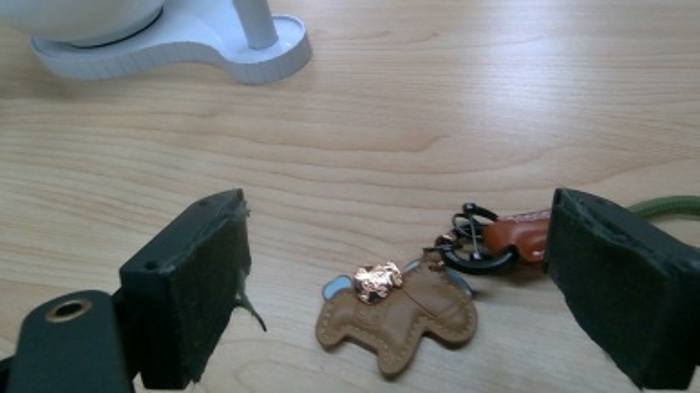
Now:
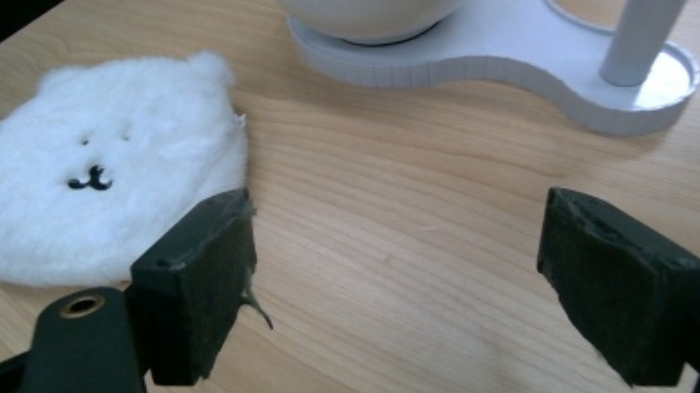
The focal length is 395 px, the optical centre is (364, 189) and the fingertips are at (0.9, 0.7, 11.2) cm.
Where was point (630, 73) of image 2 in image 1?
[259, 38]
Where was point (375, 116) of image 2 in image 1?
[92, 99]
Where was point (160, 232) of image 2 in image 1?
out of view
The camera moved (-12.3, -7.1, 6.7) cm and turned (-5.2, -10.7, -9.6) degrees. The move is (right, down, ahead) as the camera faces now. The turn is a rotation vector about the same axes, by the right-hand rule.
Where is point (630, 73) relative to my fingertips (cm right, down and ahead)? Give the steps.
In image 1: (259, 38)
Lens distortion: small
With the camera's turn undone = (259, 38) rotated by (5.2, 10.7, 9.6) degrees = (362, -10)
Parallax in x = 362 - 630 = -268 px
Pixels from centre = 362 - 364 = -2 px
Depth = (focal length * move right - pixels from centre * move ahead) / parallax = (395 * (-12.3) - (-2) * 6.7) / (-268) = (-4858.5 - (-13.4)) / (-268) = -4845.1 / (-268) = 18.1 cm
Right of the camera = (x - centre x) * depth / focal length = (630 - 364) * 18.1 / 395 = 12.2 cm
Down from the camera = (y - centre y) * depth / focal length = (73 - 189) * 18.1 / 395 = -5.3 cm
Offset = (right, down, depth) - fingertips = (12.2, -5.3, 18.1) - (0.9, 0.7, 11.2) = (11.3, -6.0, 6.9) cm
Between the fingers? no
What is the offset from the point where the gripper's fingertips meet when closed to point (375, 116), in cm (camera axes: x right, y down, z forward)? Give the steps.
In image 1: (92, 99)
Lens distortion: small
With the camera's turn undone = (92, 99) rotated by (5.2, 10.7, 9.6) degrees = (203, 36)
Parallax in x = 203 - 375 = -172 px
Pixels from centre = 203 - 364 = -161 px
Depth = (focal length * move right - pixels from centre * move ahead) / parallax = (395 * (-12.3) - (-161) * 6.7) / (-172) = (-4858.5 - (-1078.7)) / (-172) = -3779.8 / (-172) = 22.0 cm
Right of the camera = (x - centre x) * depth / focal length = (375 - 364) * 22.0 / 395 = 0.6 cm
Down from the camera = (y - centre y) * depth / focal length = (116 - 189) * 22.0 / 395 = -4.1 cm
Offset = (right, down, depth) - fingertips = (0.6, -4.1, 22.0) - (0.9, 0.7, 11.2) = (-0.3, -4.8, 10.8) cm
Between the fingers? no
